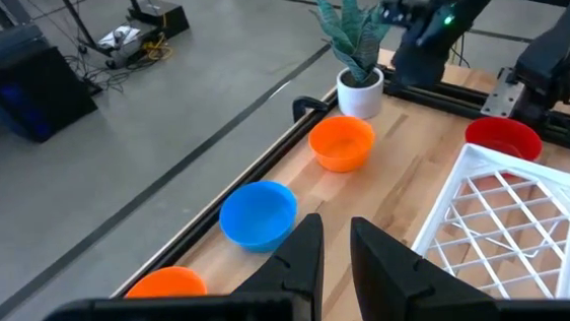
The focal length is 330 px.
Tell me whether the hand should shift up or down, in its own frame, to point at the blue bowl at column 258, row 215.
Down
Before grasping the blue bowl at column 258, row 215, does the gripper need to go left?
Yep
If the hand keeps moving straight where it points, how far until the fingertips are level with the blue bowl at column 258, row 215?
39.2 cm
